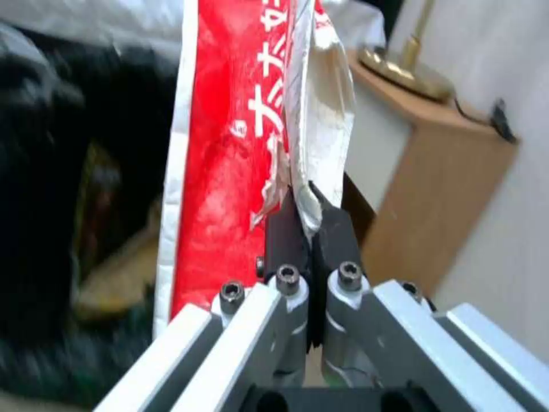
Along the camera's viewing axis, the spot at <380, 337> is 3.1 inches out.
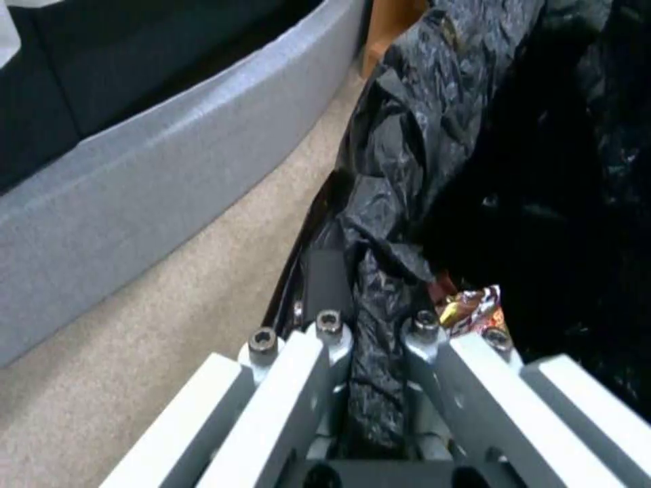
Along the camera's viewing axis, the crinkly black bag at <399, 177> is 5.1 inches out.
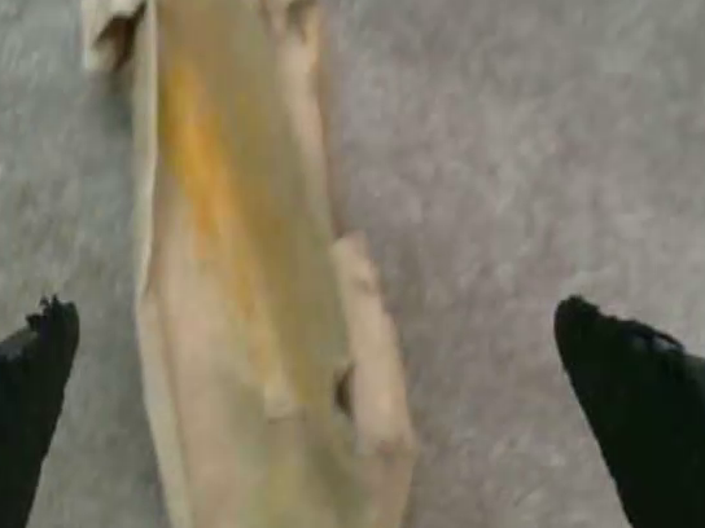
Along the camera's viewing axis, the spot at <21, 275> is 7.8 inches out.
